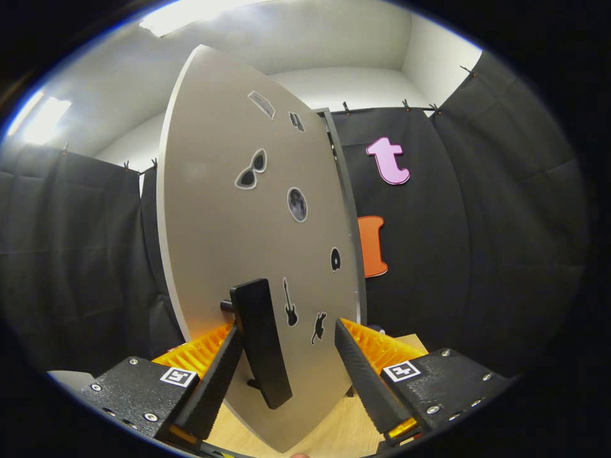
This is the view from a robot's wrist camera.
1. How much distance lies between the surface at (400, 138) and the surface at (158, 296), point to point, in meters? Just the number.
1.583
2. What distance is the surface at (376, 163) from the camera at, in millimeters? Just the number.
845
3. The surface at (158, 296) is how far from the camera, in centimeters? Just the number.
90.5
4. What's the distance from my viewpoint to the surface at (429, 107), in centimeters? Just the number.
86.0
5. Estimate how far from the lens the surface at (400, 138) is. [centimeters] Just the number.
82.8
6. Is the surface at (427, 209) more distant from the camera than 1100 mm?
No
